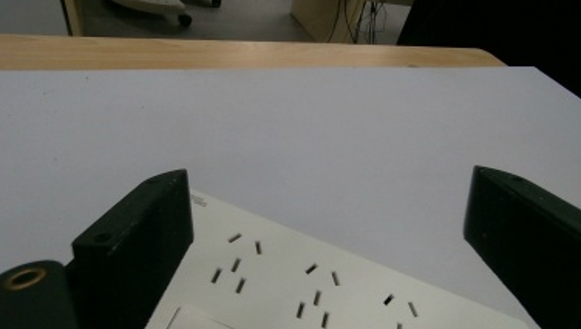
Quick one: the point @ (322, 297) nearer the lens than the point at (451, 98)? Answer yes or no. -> Yes.
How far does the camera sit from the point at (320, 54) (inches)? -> 18.2 in.
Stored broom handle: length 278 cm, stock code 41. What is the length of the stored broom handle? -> The stored broom handle is 278 cm long.
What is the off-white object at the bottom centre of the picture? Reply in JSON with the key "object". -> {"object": "flat panel with small dark slots"}
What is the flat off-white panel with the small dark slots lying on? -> The slotted panel is lying on a white tabletop surface.
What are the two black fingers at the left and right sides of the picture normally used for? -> Gripping and holding objects
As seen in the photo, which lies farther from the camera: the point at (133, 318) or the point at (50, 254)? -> The point at (50, 254).
